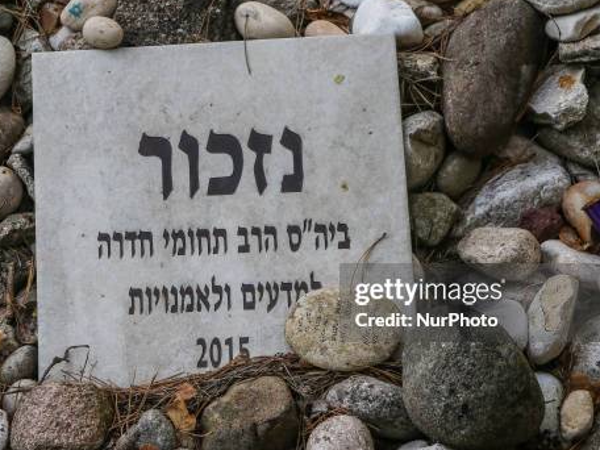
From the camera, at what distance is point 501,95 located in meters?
3.01

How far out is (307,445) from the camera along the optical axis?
8.68 feet

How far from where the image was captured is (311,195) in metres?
2.98

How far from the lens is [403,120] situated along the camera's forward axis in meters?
3.09

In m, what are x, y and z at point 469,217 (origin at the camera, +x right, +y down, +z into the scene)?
(0.55, -0.02, 3.06)

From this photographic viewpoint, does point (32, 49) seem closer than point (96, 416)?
No

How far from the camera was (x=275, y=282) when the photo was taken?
116 inches

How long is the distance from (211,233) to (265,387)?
53cm

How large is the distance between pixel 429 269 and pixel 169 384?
90 cm

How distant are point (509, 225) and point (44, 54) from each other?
1.62 m

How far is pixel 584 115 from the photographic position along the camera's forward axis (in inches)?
121

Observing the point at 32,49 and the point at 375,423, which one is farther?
the point at 32,49

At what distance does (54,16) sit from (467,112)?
1468 mm

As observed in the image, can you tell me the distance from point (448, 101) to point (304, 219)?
0.60m

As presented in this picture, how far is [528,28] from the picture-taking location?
307 cm

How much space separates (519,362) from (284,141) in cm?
101

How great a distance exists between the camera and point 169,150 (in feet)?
9.84

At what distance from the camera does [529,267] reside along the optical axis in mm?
2891

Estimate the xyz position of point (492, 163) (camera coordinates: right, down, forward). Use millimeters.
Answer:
(642, -204, 3153)

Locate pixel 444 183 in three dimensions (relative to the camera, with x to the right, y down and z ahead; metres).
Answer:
(0.47, -0.14, 3.10)
